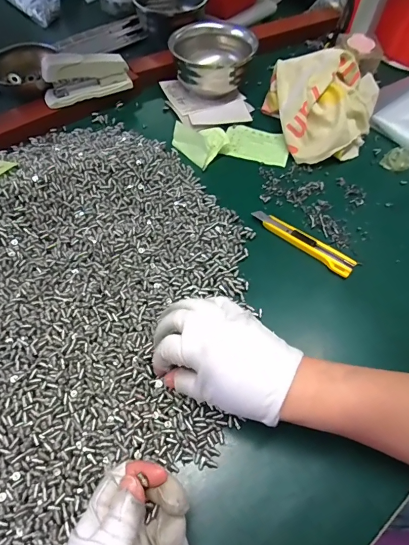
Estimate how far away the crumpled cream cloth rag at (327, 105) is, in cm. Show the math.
Opposite edges: (262, 104), (375, 103)
Physical size: about 15.4 cm
Apparent size = sqrt((375 - 262)^2 + (104 - 103)^2) = 113 px
Focal length: about 360 px
Depth = focal length * physical size / apparent size = 360 * 15.4 / 113 = 49.1 cm
